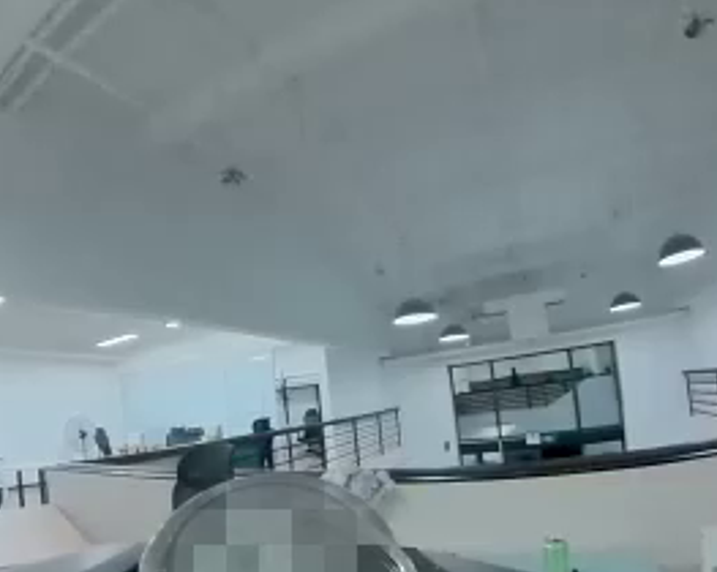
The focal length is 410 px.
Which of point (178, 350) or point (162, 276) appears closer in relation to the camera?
point (162, 276)

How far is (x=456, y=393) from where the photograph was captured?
24.916 ft

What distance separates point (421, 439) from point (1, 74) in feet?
25.45

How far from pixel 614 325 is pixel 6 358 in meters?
11.02

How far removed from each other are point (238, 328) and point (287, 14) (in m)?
3.02

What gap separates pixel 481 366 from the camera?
7.58 m

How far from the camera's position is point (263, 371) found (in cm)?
620.4

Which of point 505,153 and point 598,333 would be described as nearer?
point 505,153

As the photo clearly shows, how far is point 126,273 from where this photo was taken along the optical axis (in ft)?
10.04

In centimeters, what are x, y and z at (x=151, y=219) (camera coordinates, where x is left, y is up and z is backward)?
(178.3, 63.1, -328.9)

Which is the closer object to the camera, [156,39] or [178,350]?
[156,39]

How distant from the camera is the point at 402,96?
3437 millimetres

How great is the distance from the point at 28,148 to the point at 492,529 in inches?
138.64

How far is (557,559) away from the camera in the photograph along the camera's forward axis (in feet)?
2.62

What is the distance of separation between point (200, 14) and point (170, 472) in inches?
105.81

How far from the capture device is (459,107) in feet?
12.01

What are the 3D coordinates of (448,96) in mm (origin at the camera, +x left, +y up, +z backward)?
(-804, 1645, -3512)

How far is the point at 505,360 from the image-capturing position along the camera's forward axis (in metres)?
7.49

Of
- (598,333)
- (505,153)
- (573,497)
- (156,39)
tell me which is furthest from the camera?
(598,333)

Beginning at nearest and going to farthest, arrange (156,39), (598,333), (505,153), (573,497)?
(573,497), (156,39), (505,153), (598,333)

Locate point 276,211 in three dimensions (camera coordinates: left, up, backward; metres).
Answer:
(0.935, 0.891, -4.715)

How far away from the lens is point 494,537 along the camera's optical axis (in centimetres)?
113.4

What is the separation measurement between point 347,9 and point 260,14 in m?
0.57
